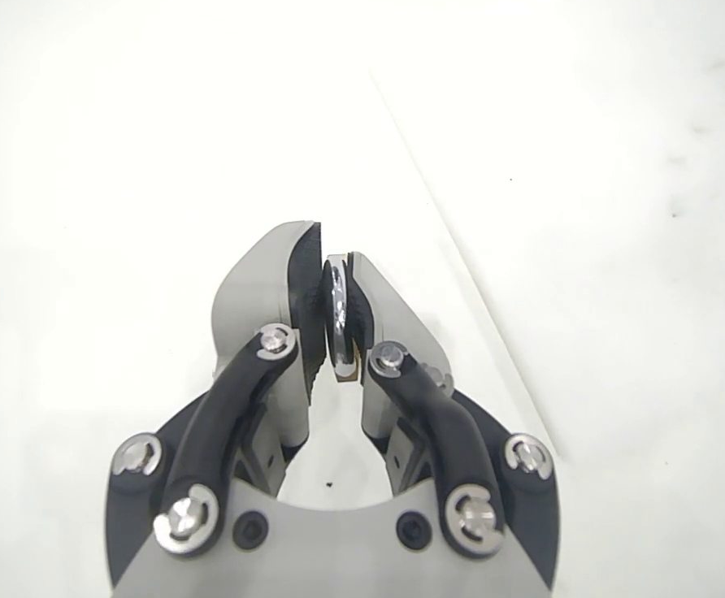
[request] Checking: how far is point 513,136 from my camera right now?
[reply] Approx. 17.1 cm
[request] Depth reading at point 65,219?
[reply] Approx. 16.9 cm
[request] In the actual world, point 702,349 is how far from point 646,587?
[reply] Approx. 9.8 cm
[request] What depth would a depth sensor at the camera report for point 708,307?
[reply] Approx. 16.6 cm
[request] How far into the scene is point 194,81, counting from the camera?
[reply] Approx. 17.4 cm
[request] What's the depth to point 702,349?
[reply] Approx. 16.5 cm
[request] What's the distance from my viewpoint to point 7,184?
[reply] Approx. 17.0 cm
